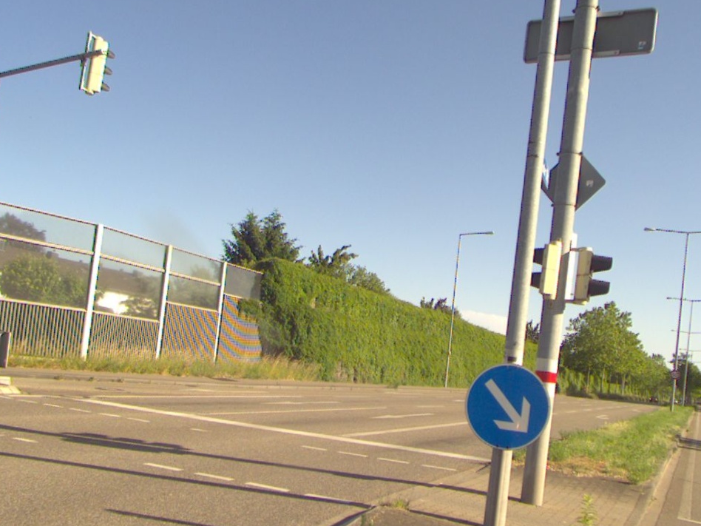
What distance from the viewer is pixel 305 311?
38.0 metres

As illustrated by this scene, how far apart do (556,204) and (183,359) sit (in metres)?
21.9

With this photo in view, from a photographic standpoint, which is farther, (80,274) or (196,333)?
(196,333)

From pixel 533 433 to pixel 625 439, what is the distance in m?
15.4

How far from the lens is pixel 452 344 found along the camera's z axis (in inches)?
2340

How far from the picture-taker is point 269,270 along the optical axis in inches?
1482

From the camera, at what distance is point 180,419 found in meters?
13.9

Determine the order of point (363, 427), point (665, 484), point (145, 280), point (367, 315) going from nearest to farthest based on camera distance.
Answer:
1. point (665, 484)
2. point (363, 427)
3. point (145, 280)
4. point (367, 315)

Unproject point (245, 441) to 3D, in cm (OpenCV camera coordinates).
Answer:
(-168, 274, 1147)

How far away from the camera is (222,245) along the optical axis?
179ft

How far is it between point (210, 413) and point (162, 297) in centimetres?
1506

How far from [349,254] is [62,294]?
27.8 meters

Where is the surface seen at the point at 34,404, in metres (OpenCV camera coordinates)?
(-6.22, 2.67, 14.13)

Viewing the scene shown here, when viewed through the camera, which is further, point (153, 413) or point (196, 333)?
point (196, 333)

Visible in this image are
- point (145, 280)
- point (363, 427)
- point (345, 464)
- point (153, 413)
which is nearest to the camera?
point (345, 464)

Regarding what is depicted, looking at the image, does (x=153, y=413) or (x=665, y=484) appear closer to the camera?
(x=665, y=484)

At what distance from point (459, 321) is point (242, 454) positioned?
2221 inches

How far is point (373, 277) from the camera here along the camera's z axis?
159ft

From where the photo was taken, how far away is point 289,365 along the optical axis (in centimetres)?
3531

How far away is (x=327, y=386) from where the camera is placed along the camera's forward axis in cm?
3554

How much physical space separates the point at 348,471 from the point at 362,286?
129ft

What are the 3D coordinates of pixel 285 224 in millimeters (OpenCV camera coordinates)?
(-4718, -2585, 53056)

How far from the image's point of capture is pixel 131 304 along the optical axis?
2881 centimetres
